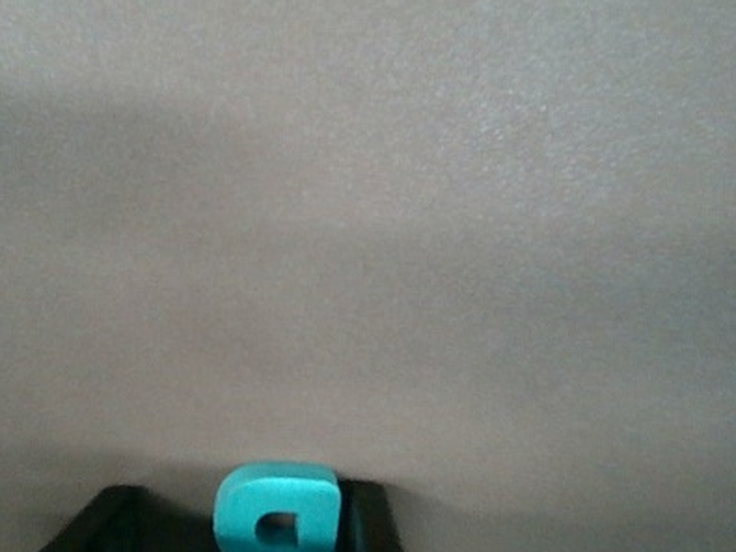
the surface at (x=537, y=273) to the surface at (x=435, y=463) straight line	4.5 cm.
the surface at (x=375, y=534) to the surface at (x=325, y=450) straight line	2.1 cm.
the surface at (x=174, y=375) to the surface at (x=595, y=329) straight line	8.7 cm.
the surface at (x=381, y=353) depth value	14.9 cm.
